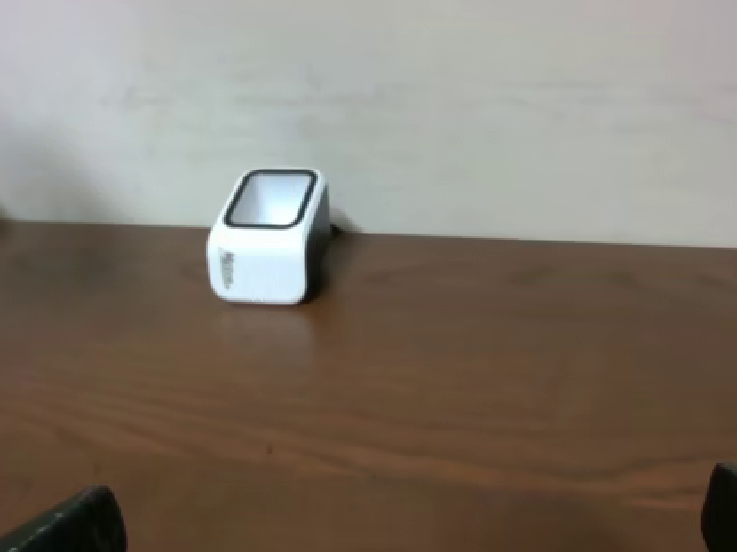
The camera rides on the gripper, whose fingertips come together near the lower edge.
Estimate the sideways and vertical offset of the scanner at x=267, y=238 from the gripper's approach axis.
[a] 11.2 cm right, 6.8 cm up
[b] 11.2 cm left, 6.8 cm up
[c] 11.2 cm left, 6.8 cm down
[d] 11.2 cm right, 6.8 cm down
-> c
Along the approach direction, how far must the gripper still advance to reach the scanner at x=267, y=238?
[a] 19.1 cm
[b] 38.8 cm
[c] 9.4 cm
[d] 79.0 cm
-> b
